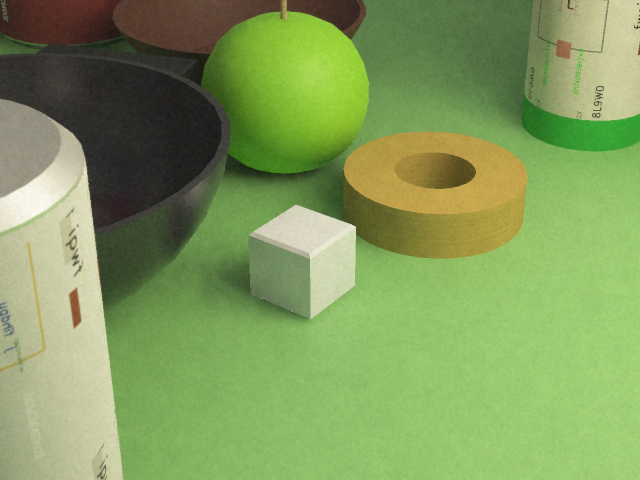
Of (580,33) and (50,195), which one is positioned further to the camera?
(580,33)

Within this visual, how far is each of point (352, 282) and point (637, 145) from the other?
0.178m

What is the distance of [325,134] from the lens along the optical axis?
17.50 inches

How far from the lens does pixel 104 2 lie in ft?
1.945

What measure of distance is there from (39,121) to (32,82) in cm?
22.6

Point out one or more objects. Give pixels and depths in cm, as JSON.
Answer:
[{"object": "block", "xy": [302, 261], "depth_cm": 36.9}]

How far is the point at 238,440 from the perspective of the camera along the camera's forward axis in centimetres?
32.6

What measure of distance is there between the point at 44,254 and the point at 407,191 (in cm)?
23.2

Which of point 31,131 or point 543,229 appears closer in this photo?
point 31,131

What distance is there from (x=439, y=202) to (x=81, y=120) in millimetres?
147

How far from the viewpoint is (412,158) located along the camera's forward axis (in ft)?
1.473

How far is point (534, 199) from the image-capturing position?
455 mm

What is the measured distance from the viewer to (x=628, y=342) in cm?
36.8

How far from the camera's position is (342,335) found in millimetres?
372

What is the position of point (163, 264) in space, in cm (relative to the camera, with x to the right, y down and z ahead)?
(-5.0, 0.8, 35.6)

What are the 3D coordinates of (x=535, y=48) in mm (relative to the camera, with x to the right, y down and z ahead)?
(96, -85, 492)

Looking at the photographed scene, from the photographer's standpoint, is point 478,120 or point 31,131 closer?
point 31,131

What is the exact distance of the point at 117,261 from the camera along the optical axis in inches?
12.93
